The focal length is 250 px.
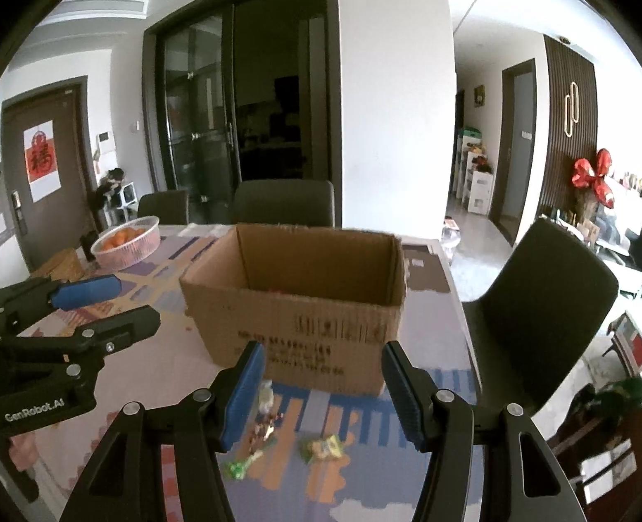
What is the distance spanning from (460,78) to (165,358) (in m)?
5.209

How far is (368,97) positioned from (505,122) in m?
2.565

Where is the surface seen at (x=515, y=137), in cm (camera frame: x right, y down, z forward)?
(245.6, -162.9, 224.9)

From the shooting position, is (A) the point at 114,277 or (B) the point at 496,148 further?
(B) the point at 496,148

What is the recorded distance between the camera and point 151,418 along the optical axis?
0.196 ft

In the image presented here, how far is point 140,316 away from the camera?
0.110m

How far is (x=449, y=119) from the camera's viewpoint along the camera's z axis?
1.058 m

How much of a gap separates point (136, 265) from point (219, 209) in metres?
1.355

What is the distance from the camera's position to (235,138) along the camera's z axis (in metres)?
1.518

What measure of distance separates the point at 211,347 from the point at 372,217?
1.289 m

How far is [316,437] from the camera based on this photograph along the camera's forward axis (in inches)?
9.23

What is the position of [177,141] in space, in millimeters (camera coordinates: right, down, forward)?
(-1125, -966, 1626)

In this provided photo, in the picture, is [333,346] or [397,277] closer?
[333,346]

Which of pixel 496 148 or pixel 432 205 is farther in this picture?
pixel 496 148

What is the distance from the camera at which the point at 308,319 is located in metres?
0.220

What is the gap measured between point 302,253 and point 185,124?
1.869m

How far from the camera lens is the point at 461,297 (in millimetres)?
1558

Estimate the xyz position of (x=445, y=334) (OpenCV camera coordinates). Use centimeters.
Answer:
(19.8, 11.4, 35.7)

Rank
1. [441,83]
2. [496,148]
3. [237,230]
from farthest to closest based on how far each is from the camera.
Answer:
[496,148] → [441,83] → [237,230]

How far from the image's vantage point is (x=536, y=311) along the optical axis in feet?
1.539

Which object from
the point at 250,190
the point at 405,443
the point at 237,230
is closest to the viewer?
the point at 405,443

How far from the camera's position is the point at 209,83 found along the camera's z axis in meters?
1.343

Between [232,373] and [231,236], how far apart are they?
293 millimetres
